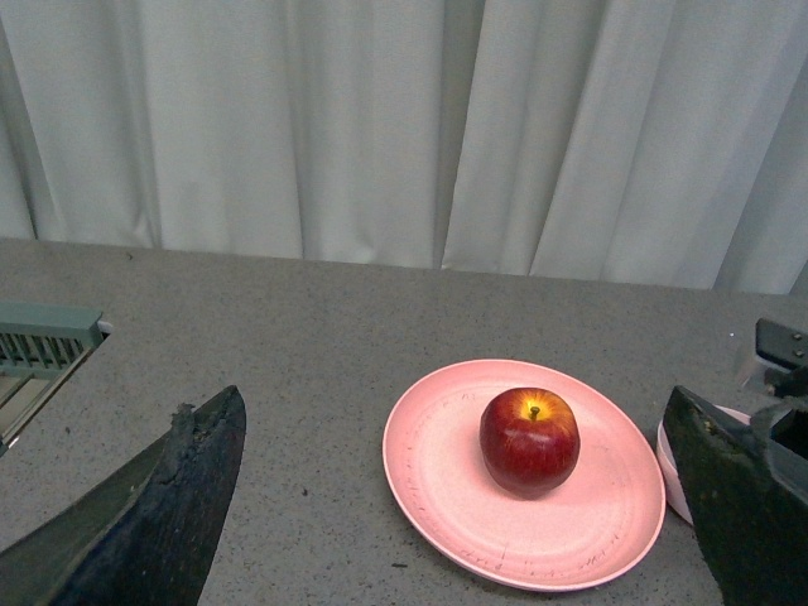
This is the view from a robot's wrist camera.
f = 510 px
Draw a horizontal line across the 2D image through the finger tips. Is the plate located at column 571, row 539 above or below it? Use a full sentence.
The plate located at column 571, row 539 appears below the finger tips in the 2D image.
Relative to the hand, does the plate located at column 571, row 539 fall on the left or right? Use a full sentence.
From the hand's current position, the plate located at column 571, row 539 is to the right.
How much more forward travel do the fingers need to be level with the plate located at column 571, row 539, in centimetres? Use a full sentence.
To be level with the plate located at column 571, row 539, the gripper must still advance 15.9 centimetres.
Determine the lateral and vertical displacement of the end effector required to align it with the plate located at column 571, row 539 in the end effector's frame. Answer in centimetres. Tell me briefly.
It's 11.5 centimetres to the right and 26.9 centimetres down.
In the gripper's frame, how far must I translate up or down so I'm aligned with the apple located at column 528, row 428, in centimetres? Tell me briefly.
Move the gripper 19.5 centimetres down.
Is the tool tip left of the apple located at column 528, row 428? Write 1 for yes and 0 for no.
1
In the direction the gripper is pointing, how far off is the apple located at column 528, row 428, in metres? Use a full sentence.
The forward distance from the fingertips along the tool axis to the apple located at column 528, row 428 is 0.199 metres.
